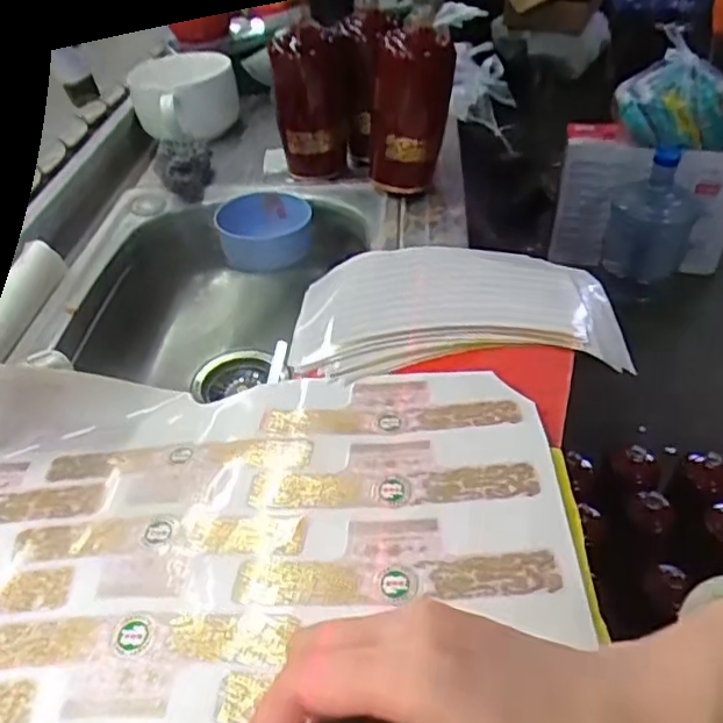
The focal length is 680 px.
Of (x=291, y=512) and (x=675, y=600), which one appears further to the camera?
(x=675, y=600)

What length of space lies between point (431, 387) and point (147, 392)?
8.99 inches

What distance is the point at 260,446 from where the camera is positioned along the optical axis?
0.48 m

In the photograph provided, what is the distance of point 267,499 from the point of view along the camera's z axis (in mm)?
450

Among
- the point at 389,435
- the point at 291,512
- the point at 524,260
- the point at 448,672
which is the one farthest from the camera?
the point at 524,260

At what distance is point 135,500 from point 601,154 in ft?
5.76

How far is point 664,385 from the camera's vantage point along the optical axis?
171.3cm

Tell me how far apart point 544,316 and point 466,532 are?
278mm

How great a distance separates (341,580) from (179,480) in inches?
5.55

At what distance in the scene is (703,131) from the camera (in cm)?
199.9

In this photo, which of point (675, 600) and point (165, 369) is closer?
point (165, 369)

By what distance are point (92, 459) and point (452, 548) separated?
27.0 cm

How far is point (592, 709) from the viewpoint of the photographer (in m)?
0.23

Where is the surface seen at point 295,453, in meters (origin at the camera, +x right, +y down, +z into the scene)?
(-0.046, 0.065, 0.476)

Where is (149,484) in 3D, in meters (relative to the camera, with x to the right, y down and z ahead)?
(-0.147, 0.085, 0.468)

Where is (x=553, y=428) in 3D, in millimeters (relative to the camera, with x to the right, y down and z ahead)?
(142, 49, 497)

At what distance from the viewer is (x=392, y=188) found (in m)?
0.77

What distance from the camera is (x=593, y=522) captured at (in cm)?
95.3

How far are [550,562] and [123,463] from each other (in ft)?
0.98

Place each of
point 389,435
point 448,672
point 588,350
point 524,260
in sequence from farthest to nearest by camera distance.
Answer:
1. point 524,260
2. point 588,350
3. point 389,435
4. point 448,672

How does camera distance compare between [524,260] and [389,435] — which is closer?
[389,435]

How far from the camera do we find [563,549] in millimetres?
403

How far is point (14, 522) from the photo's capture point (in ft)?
1.49
